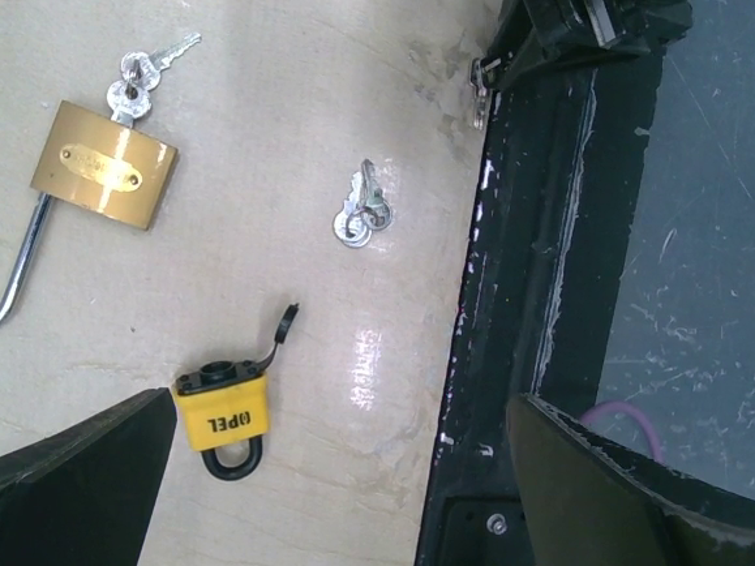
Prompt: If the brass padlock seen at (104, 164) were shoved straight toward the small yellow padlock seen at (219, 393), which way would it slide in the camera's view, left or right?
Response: right

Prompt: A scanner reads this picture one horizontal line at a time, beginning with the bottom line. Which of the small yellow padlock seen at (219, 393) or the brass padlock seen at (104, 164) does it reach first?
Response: the small yellow padlock

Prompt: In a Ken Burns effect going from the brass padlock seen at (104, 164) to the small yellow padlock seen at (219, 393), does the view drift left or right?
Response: right

